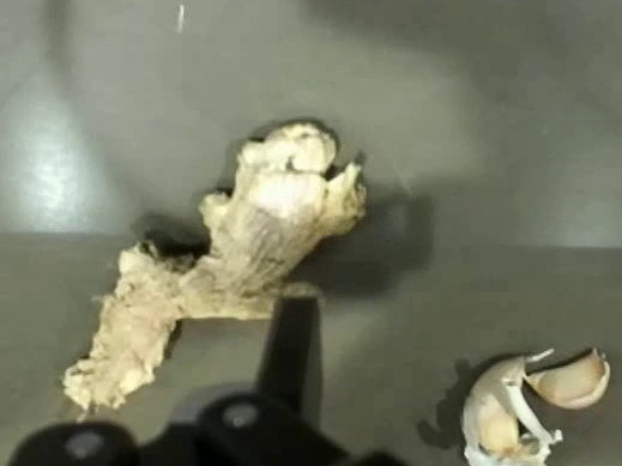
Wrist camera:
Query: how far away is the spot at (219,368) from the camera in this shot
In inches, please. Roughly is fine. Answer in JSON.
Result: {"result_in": 10}
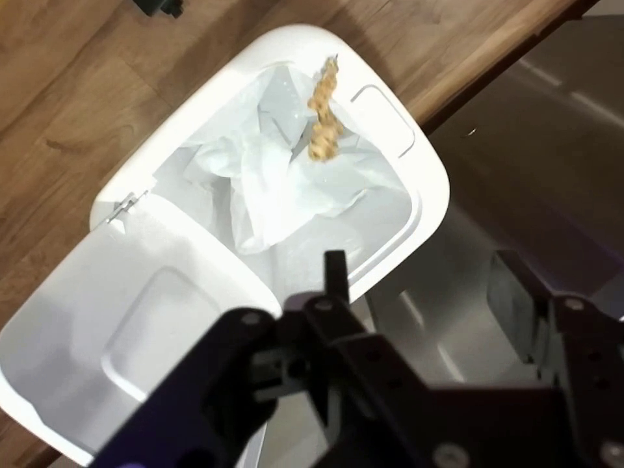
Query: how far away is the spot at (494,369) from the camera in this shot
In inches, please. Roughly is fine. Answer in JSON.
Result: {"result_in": 17}
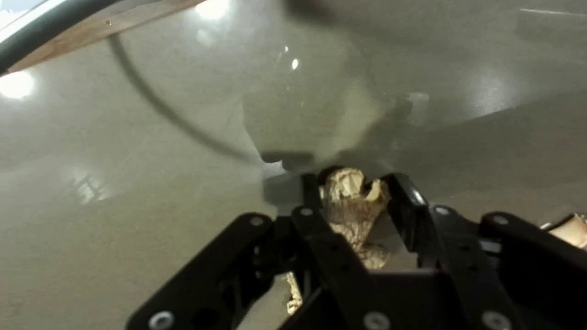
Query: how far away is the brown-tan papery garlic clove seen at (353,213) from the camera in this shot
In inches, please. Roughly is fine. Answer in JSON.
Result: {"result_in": 6}
